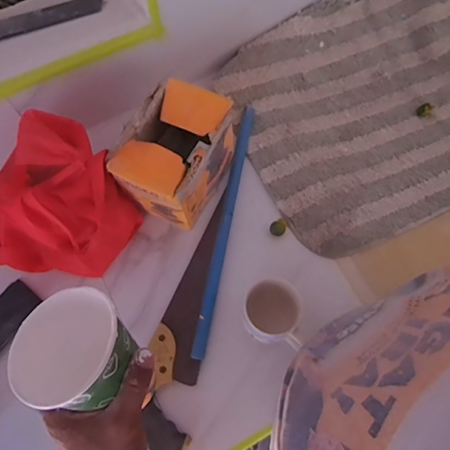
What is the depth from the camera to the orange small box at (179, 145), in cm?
65.5
